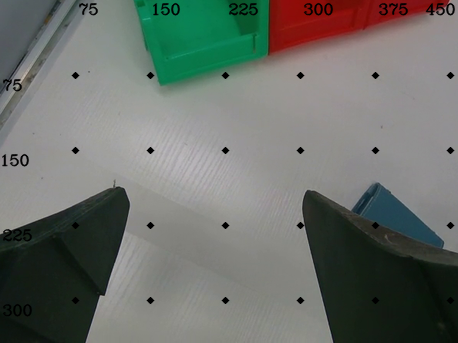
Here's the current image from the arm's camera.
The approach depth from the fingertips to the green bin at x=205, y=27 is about 255 millimeters.
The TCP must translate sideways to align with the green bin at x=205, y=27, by 20 millimeters left.
